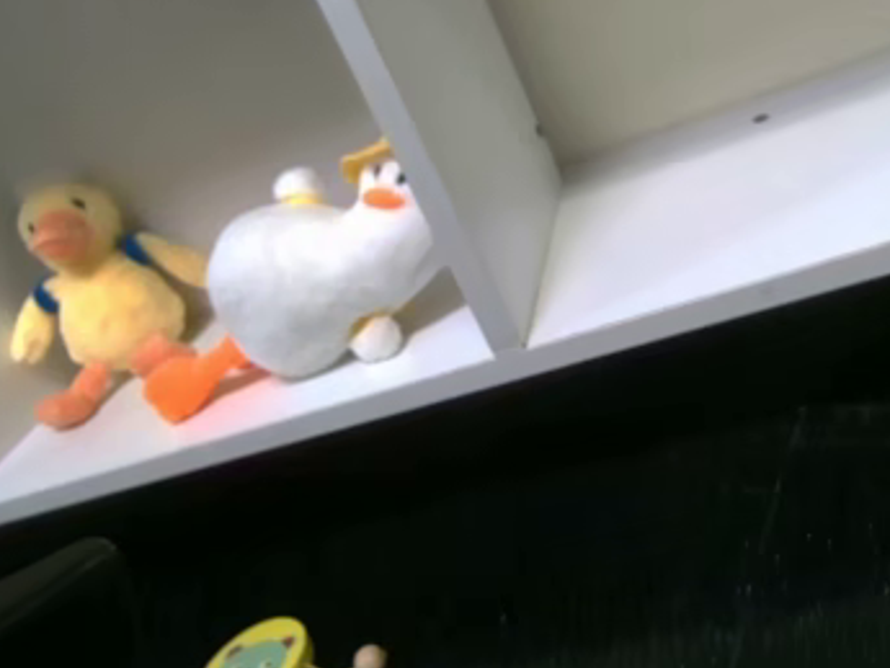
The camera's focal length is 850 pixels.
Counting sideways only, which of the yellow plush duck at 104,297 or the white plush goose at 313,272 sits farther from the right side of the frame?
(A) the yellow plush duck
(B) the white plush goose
A

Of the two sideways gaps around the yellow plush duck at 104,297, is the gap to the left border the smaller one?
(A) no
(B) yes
B

